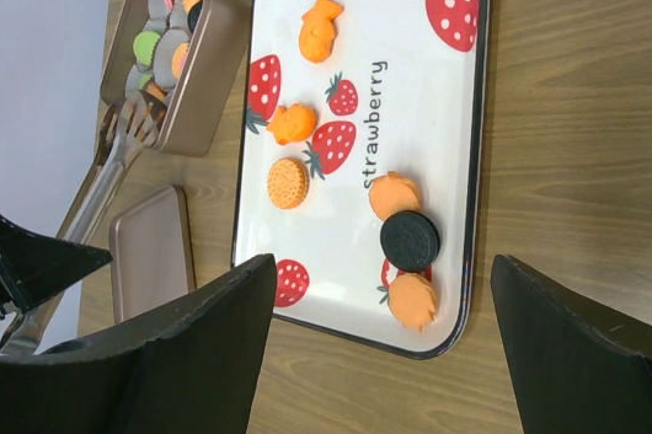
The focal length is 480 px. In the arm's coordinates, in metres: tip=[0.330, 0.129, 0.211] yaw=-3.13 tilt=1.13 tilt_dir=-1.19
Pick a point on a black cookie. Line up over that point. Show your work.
Black cookie: at (410, 236)
Where the gripper would land: (571, 244)
Gap right in the picture ≈ -0.107 m
Gap up in the picture ≈ 0.006 m
Picture right, in the arm's axes = (cos(yaw), sin(yaw)) = (cos(-3.13), sin(-3.13)) = (-1.000, -0.012)
Picture up, in the arm's axes = (-sin(yaw), cos(yaw)) = (0.012, -1.000)
Move = gap right * picture right + gap up * picture up = -0.107 * (-1.000, -0.012) + 0.006 * (0.012, -1.000) = (0.107, -0.005) m
Goal = tip + move = (0.330, 0.129) + (0.107, -0.005) = (0.437, 0.124) m
Distance to move = sqrt(0.107^2 + (-0.005)^2) = 0.107 m
Already lined up (within 0.02 m)? 0.107 >= 0.02, so no
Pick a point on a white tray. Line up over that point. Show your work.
White tray: at (418, 117)
Where the gripper would land: (571, 244)
Gap right in the picture ≈ -0.110 m
Gap up in the picture ≈ 0.099 m
Picture right, in the arm's axes = (cos(yaw), sin(yaw)) = (cos(-3.13), sin(-3.13)) = (-1.000, -0.012)
Picture up, in the arm's axes = (-sin(yaw), cos(yaw)) = (0.012, -1.000)
Move = gap right * picture right + gap up * picture up = -0.110 * (-1.000, -0.012) + 0.099 * (0.012, -1.000) = (0.111, -0.098) m
Goal = tip + move = (0.330, 0.129) + (0.111, -0.098) = (0.441, 0.031) m
Distance to move = sqrt(0.111^2 + (-0.098)^2) = 0.148 m
Already lined up (within 0.02 m)? 0.148 >= 0.02, so no
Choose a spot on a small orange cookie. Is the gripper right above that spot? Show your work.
Small orange cookie: at (287, 181)
Where the gripper would land: (571, 244)
Gap right in the picture ≈ -0.248 m
Gap up in the picture ≈ 0.060 m
Picture right, in the arm's axes = (cos(yaw), sin(yaw)) = (cos(-3.13), sin(-3.13)) = (-1.000, -0.012)
Picture up, in the arm's axes = (-sin(yaw), cos(yaw)) = (0.012, -1.000)
Move = gap right * picture right + gap up * picture up = -0.248 * (-1.000, -0.012) + 0.060 * (0.012, -1.000) = (0.249, -0.057) m
Goal = tip + move = (0.330, 0.129) + (0.249, -0.057) = (0.579, 0.072) m
Distance to move = sqrt(0.249^2 + (-0.057)^2) = 0.255 m
Lined up (within 0.02 m)? 0.255 >= 0.02, so no
